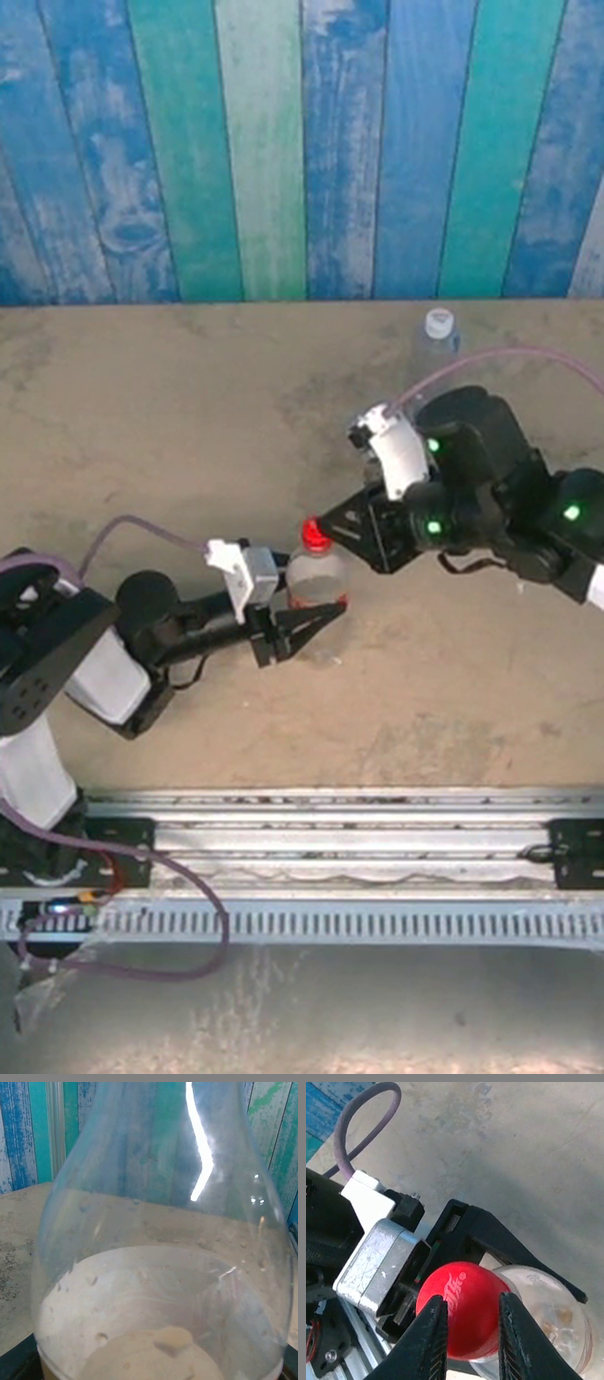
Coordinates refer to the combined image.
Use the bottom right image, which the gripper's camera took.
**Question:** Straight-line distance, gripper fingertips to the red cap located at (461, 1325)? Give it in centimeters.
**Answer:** That's about 0.7cm.

